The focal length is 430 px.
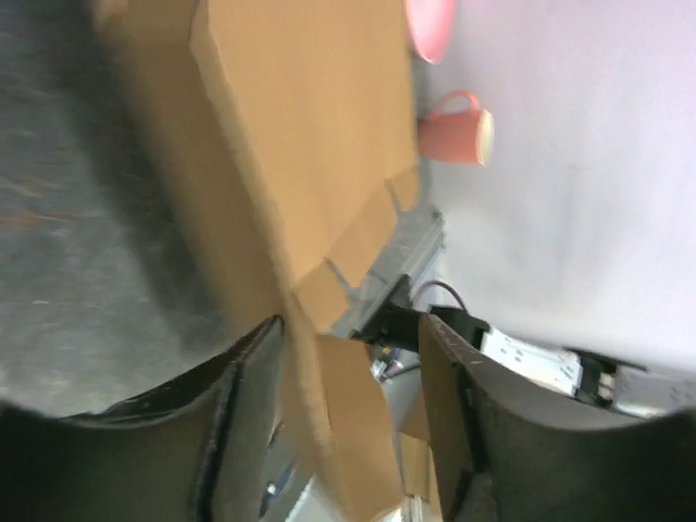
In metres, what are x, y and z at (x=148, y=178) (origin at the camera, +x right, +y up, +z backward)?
(-0.134, 0.054, -0.275)

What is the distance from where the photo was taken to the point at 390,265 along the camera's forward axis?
0.66m

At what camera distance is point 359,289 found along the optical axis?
57.7cm

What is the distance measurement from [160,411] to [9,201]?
21.0cm

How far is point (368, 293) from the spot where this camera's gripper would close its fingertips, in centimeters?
45.2

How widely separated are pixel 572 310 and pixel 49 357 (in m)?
0.85

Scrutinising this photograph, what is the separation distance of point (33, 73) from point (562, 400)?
0.876 feet

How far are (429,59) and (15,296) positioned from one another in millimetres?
560

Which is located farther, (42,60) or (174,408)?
(42,60)

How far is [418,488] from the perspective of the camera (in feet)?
2.54

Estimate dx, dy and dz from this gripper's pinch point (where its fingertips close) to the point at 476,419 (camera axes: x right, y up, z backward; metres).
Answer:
(0.021, -0.006, 0.083)

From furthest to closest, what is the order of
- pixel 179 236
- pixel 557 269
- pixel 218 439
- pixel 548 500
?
pixel 557 269
pixel 179 236
pixel 218 439
pixel 548 500

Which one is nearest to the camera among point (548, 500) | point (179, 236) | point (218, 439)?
point (548, 500)

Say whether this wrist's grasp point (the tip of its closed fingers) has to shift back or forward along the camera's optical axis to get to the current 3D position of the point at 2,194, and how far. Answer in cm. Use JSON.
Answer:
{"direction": "forward", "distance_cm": 5.7}

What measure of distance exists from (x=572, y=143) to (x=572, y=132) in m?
0.02

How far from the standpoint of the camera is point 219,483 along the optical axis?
7.2 centimetres

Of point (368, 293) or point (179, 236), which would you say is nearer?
point (179, 236)

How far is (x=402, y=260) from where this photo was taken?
705 mm

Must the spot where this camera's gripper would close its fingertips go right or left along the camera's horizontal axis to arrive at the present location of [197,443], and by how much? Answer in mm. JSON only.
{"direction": "left", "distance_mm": 21}

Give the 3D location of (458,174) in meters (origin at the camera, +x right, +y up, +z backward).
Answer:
(0.195, 0.165, -0.799)

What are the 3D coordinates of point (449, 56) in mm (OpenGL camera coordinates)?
(158, 343, -703)

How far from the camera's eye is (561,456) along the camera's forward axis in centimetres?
4.5

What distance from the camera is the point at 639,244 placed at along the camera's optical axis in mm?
719

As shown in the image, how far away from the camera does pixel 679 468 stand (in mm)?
31

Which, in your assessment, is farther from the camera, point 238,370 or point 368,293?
point 368,293

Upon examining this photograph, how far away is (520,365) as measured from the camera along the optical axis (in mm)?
605

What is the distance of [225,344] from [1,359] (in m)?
0.17
